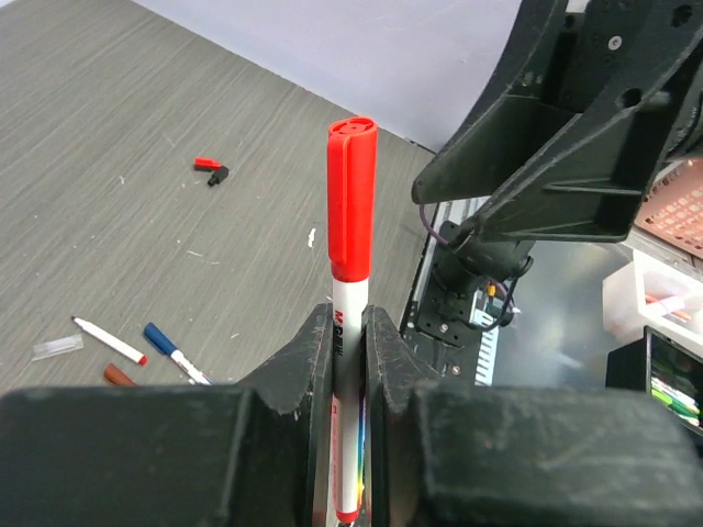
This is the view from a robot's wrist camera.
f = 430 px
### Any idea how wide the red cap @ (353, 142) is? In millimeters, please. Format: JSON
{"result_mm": 12}

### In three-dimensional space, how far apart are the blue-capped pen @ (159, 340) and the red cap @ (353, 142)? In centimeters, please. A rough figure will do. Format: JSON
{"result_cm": 41}

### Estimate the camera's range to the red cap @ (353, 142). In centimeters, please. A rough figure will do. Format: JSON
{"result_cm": 10}

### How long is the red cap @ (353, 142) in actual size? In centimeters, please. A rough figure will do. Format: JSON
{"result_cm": 4}

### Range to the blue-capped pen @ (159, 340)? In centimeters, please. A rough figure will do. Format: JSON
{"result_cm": 44}

